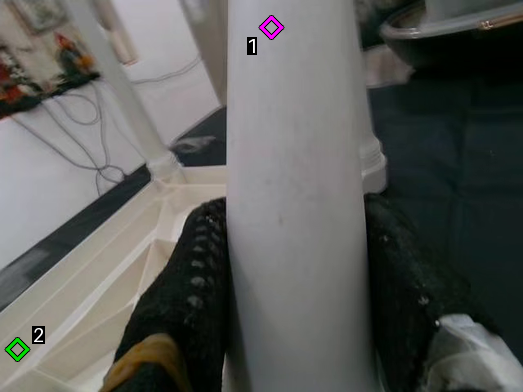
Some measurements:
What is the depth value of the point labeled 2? Approximately 0.326 meters.
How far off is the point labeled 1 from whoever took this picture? I'd estimate 0.074 meters.
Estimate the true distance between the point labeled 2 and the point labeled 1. roughly 0.397 meters
